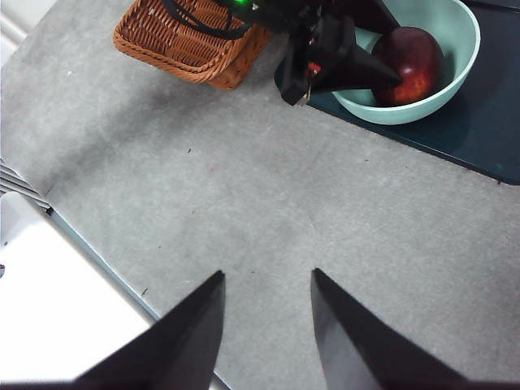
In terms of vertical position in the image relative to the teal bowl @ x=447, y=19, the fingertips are further down.
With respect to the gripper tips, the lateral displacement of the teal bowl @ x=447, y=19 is 145 mm to the right.
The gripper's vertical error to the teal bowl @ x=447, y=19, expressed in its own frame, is 96 mm up.
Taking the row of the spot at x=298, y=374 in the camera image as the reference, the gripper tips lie above it.
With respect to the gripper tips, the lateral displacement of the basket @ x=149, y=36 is 150 mm to the left.
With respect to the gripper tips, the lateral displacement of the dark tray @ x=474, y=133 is 168 mm to the right.
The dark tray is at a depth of 300 mm.
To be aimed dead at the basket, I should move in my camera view up.
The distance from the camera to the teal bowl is 297 mm.
